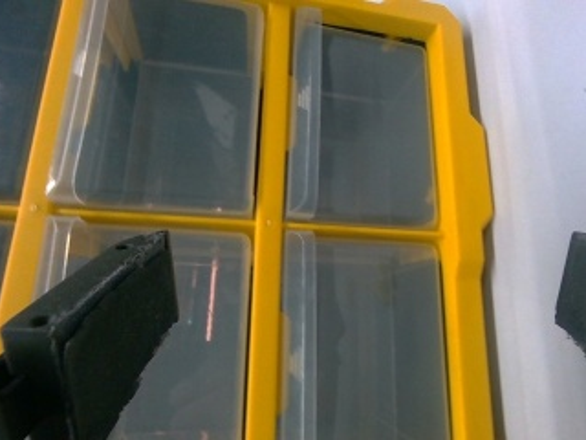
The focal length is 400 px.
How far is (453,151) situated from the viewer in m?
0.20

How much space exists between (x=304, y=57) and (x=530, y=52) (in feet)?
0.36

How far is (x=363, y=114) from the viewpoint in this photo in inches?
8.36

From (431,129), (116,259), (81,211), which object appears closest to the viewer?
(116,259)

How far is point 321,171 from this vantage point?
19.8 cm

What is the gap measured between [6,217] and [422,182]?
19.1 centimetres

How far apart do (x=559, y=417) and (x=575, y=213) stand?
0.270ft

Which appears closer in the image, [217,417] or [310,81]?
[217,417]

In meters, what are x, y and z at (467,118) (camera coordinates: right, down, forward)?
(0.095, -0.055, 0.207)

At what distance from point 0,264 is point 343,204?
0.15 metres

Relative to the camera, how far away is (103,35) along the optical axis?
0.19 metres

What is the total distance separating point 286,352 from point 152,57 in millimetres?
152

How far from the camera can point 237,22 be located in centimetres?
20.9

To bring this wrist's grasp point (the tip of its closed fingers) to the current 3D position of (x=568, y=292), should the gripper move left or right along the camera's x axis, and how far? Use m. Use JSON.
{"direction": "right", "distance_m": 0.042}

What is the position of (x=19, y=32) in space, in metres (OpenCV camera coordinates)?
(-0.127, -0.088, 0.198)

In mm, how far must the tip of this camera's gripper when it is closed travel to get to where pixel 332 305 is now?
79

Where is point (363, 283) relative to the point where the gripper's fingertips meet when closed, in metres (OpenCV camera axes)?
(0.014, 0.023, 0.079)

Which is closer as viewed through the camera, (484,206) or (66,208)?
(66,208)

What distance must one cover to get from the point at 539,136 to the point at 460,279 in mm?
76

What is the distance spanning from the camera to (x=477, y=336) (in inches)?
7.23

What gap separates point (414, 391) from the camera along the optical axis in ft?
0.59

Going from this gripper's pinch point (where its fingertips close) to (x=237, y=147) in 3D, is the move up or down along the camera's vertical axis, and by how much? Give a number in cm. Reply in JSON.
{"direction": "up", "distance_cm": 4.2}

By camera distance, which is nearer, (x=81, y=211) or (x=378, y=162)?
(x=81, y=211)

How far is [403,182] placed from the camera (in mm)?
206

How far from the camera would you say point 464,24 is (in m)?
0.23

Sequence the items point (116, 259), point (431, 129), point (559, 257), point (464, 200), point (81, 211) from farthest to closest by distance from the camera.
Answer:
point (431, 129) → point (464, 200) → point (81, 211) → point (559, 257) → point (116, 259)

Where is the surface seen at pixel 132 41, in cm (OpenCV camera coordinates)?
(-7.6, -8.6, 19.9)
